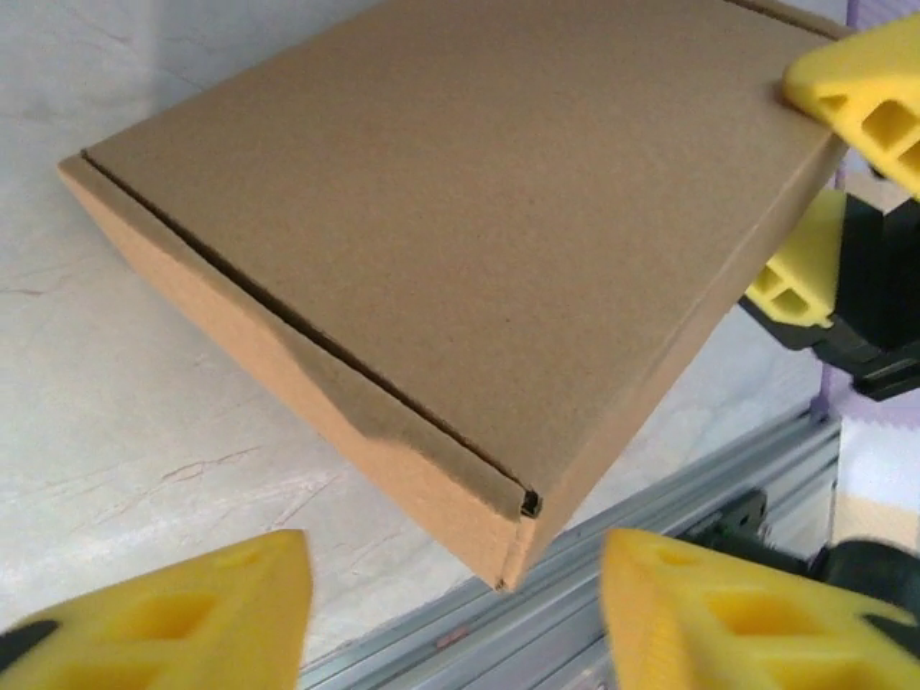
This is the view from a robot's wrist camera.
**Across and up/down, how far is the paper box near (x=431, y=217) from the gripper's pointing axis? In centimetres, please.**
left: 0.5, up: 4.4

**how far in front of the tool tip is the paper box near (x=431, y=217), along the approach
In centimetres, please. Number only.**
5.5

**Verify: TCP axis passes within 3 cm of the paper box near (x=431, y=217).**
No.

